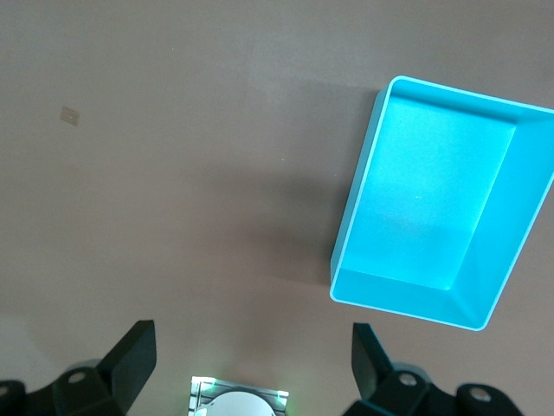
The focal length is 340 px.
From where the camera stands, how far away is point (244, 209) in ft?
1.871

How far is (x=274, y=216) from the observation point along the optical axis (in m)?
0.571

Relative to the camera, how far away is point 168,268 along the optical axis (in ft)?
2.000

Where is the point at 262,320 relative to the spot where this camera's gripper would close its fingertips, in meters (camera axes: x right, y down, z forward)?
(-0.020, 0.149, 0.466)

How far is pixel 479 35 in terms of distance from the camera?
0.478m

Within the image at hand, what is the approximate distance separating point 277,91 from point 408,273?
1.244 feet

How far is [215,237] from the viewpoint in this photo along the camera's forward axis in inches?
23.14

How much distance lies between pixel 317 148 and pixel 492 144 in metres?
0.271

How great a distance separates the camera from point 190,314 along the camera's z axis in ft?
2.082

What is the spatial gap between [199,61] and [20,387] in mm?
487

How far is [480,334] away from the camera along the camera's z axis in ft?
2.012

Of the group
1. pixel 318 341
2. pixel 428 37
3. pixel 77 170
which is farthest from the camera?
pixel 318 341

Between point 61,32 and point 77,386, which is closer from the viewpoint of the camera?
point 77,386

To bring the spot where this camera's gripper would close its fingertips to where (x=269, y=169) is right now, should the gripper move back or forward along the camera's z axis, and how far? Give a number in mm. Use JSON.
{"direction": "forward", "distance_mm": 385}

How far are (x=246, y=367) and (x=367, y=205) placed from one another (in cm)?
39.9

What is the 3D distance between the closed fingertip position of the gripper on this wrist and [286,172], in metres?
0.404

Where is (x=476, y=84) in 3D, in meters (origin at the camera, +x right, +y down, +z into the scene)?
(0.295, -0.187, 0.497)

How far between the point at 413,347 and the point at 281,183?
0.399 meters

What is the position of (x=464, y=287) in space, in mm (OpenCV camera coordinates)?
(309, 130, 555)

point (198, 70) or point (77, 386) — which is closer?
point (77, 386)

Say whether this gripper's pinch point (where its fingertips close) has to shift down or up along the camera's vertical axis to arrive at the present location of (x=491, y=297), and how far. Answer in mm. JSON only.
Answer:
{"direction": "down", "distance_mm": 71}

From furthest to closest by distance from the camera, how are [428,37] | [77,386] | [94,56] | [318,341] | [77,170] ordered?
1. [318,341]
2. [77,170]
3. [94,56]
4. [428,37]
5. [77,386]

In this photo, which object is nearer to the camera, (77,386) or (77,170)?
(77,386)

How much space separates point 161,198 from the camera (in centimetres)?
57.3

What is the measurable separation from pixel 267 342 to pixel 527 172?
0.516 meters

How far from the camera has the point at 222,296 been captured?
24.39 inches

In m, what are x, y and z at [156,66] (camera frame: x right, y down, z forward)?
(-0.190, -0.221, 0.514)
